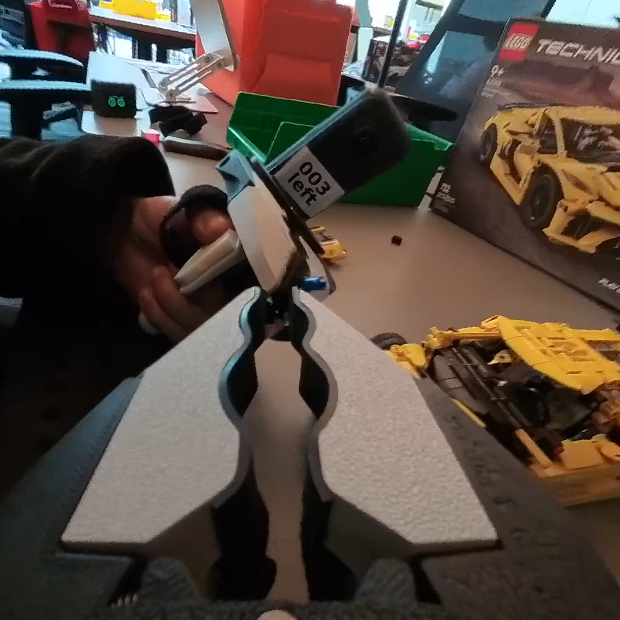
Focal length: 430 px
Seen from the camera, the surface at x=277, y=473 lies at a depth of 23 centimeters.
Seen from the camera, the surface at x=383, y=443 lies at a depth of 8 centimeters.
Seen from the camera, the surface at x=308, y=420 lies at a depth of 27 centimeters.
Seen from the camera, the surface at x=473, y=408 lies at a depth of 24 centimeters.
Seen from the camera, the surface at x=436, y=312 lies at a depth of 44 centimeters.
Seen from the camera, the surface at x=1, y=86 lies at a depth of 83 centimeters.
